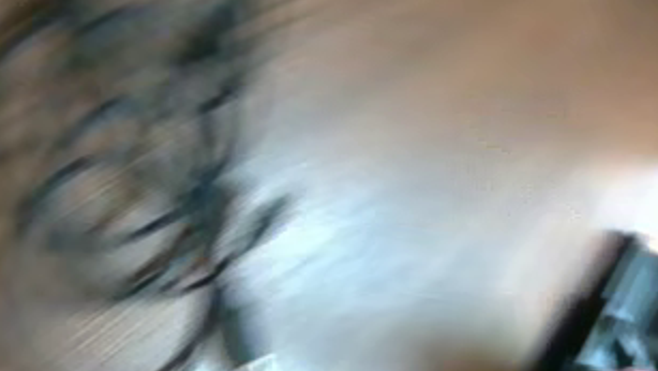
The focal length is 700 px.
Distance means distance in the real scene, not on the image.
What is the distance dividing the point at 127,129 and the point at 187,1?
0.200 ft

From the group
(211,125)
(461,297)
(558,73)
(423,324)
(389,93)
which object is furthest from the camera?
(558,73)

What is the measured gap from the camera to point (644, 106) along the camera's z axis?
2.227 ft

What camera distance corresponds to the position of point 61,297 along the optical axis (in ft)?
0.804

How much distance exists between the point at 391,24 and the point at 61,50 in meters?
0.195

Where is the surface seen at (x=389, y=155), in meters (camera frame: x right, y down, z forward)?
(0.033, -0.016, 0.385)

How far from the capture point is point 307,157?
0.337 meters

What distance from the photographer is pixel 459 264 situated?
43.9 centimetres

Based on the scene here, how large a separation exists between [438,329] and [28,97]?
27.8 cm

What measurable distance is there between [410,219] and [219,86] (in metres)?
0.152

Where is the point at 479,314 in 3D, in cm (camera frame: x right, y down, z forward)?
(9.8, 8.4, 45.7)

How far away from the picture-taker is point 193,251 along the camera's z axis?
288 mm

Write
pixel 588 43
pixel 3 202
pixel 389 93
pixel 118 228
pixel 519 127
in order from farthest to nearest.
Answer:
1. pixel 588 43
2. pixel 519 127
3. pixel 389 93
4. pixel 118 228
5. pixel 3 202

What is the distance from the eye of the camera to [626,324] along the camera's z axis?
22.58 inches

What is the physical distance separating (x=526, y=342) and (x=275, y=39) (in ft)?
1.009

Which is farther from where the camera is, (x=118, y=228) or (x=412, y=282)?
(x=412, y=282)

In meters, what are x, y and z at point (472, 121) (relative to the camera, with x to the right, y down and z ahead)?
(0.091, -0.041, 0.450)

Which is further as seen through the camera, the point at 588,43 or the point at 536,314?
the point at 588,43

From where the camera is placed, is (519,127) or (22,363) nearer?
(22,363)

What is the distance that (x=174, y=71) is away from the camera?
0.281 meters

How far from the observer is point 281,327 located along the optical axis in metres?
0.326

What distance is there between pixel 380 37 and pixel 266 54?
0.086 meters

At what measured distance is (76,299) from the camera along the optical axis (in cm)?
24.9
